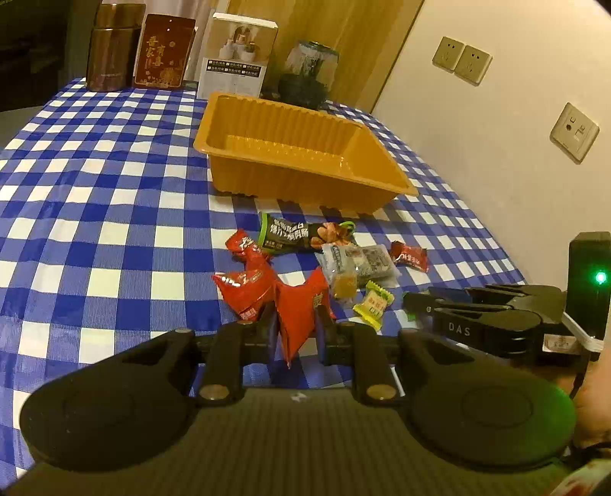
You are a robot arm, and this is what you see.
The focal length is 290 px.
The estimated depth of the surface at <232, 98> from the camera is forty centimetres.
The actual distance between the surface at <112, 82> and the surface at <284, 396> is close to sixty-three centimetres.
In this image, the depth of the surface at <284, 396> is roughly six centimetres.
The surface at <458, 126> has a depth from the camera of fifty-six centimetres.
The depth gap between the surface at <112, 82> and the farther surface at <484, 150> is eight centimetres.
The surface at <361, 104> sits eighty centimetres from the camera.
